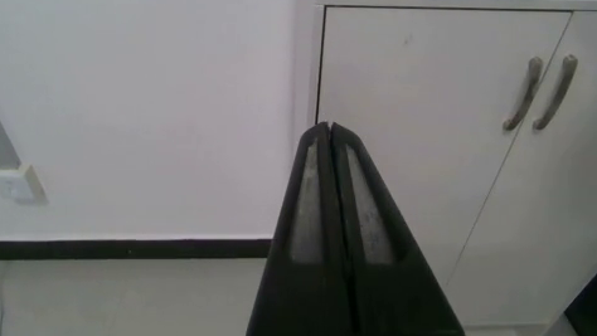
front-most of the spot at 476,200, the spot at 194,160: The spot at 476,200
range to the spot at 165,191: 72.3 centimetres
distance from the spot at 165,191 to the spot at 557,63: 60.6 centimetres
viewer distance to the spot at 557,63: 35.7 centimetres
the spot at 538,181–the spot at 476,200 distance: 6.9 centimetres
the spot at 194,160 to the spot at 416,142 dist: 40.2 centimetres
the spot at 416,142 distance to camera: 40.1 centimetres
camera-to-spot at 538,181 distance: 45.5 centimetres
